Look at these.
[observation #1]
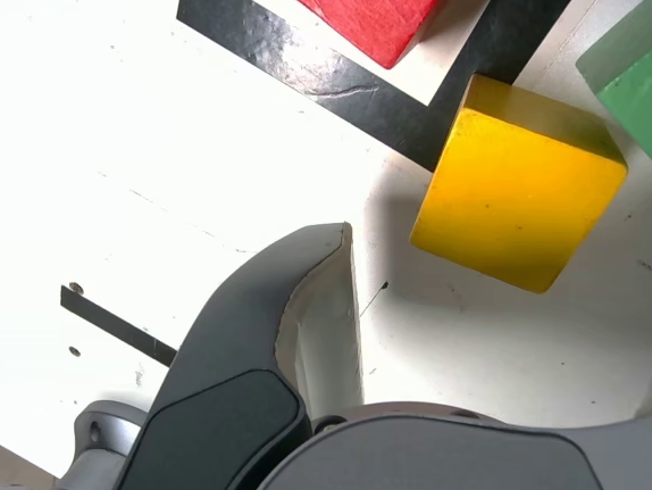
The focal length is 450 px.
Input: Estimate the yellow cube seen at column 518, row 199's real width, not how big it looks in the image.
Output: 4 cm.
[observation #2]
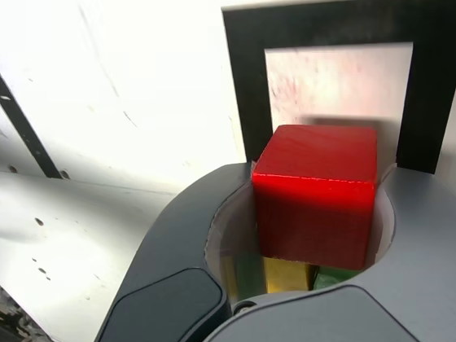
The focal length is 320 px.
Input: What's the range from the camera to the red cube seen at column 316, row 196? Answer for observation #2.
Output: 10 cm.
